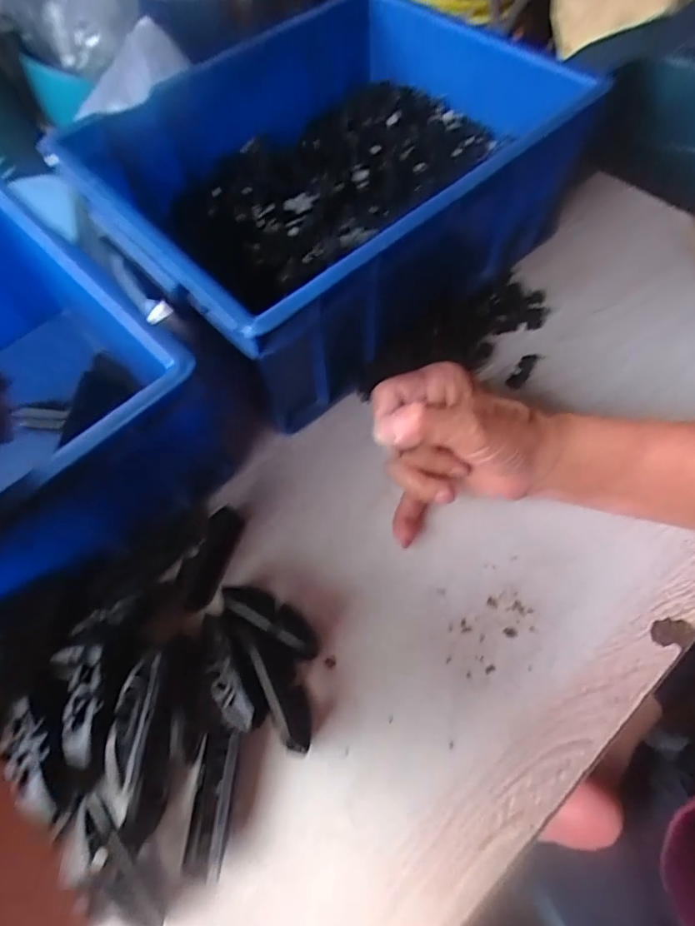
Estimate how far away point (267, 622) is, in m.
0.311
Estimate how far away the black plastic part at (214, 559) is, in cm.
34.6
